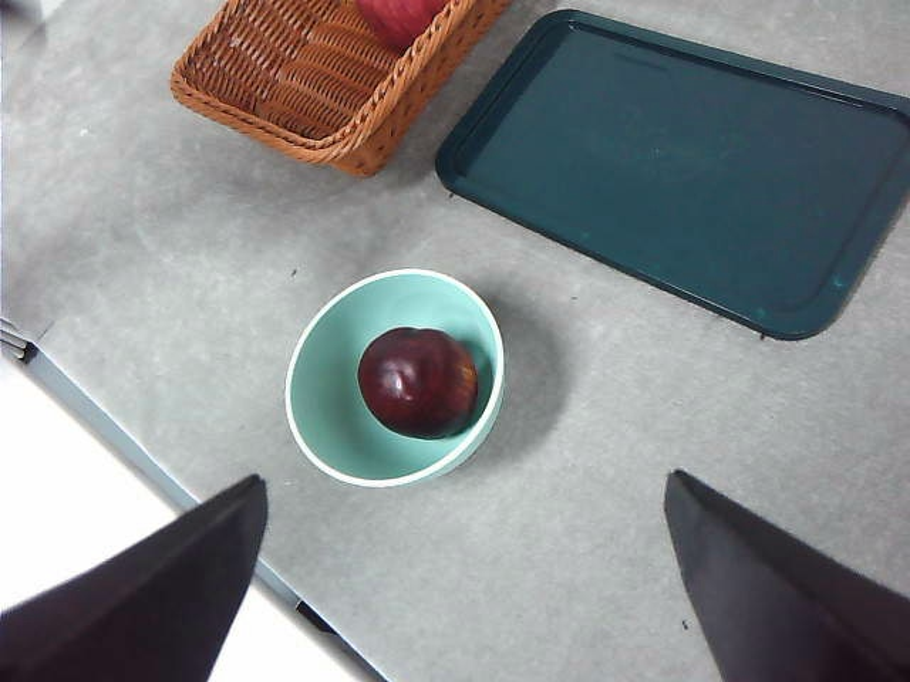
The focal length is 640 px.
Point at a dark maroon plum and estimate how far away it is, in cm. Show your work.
Location: (418, 381)
Opposite edges: (359, 382), (477, 382)
Size in pixels = 477 - 359 = 118 px
Real size ≈ 6.3 cm
Depth = focal length · real size / size in pixels = 640 · 6.3 / 118 = 34.2 cm
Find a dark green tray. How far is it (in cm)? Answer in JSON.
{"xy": [683, 162], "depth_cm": 39.1}
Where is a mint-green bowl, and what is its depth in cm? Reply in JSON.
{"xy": [320, 412], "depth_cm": 34.9}
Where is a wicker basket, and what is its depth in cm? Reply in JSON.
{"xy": [306, 87], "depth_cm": 50.7}
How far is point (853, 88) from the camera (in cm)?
37.4
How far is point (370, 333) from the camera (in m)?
0.38
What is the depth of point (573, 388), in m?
0.36
